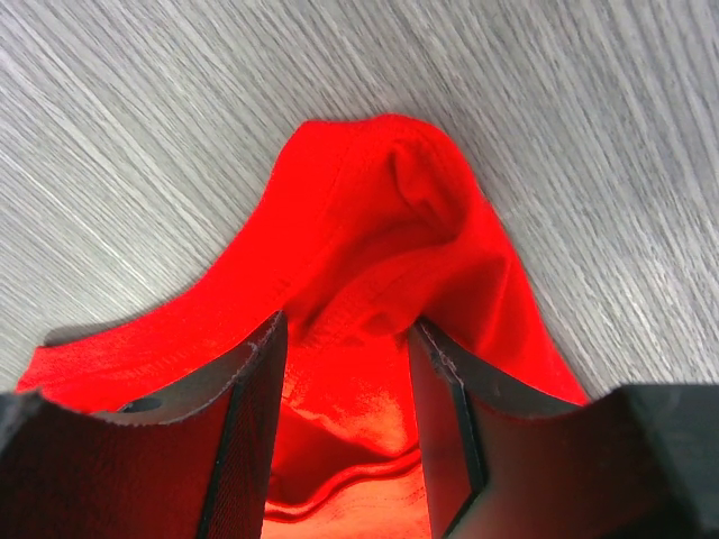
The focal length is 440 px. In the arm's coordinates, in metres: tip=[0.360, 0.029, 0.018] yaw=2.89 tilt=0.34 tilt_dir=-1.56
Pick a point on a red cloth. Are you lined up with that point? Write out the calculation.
Red cloth: at (373, 233)
Where the gripper would land: (350, 325)
Offset right in the image ≈ 0.007 m
Offset up in the image ≈ 0.034 m
Image right, in the arm's axes = (cos(yaw), sin(yaw)) = (cos(2.89), sin(2.89)) = (-0.969, 0.249)
Image up, in the arm's axes = (-sin(yaw), cos(yaw)) = (-0.249, -0.969)
Move = offset right * image right + offset up * image up = 0.007 * (-0.969, 0.249) + 0.034 * (-0.249, -0.969) = (-0.015, -0.031) m
Goal = tip + move = (0.360, 0.029) + (-0.015, -0.031) = (0.345, -0.002) m
Length of the move = sqrt((-0.015)^2 + (-0.031)^2) = 0.034 m
Lined up (within 0.02 m)? 0.034 >= 0.02, so no
